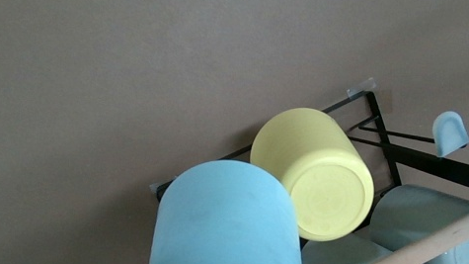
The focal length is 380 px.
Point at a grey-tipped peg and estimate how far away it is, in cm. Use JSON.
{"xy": [448, 131], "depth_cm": 23.4}
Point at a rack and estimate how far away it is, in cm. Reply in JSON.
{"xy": [425, 158], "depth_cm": 31.6}
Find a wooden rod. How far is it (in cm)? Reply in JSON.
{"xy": [425, 251], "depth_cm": 22.7}
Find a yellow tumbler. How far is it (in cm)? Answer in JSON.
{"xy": [317, 173], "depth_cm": 21.3}
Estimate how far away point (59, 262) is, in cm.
35.4
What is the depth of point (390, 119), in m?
0.397
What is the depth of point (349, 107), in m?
0.384
